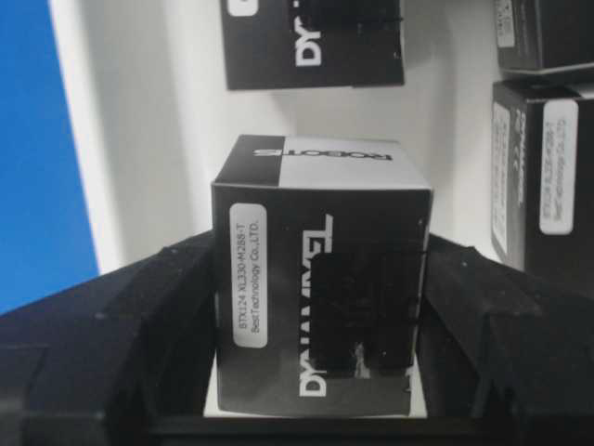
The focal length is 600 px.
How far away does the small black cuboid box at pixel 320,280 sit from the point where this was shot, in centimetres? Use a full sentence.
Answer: The camera sees the small black cuboid box at pixel 320,280 at a depth of 13 cm.
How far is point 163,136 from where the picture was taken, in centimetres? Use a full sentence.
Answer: From where the picture was taken, point 163,136 is about 22 cm away.
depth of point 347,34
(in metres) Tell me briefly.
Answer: Along the camera's viewing axis, point 347,34 is 0.15 m out.
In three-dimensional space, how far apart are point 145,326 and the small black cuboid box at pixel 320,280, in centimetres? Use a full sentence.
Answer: The Euclidean distance from point 145,326 to the small black cuboid box at pixel 320,280 measures 4 cm.
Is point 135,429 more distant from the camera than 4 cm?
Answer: yes
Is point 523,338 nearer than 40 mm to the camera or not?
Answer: no
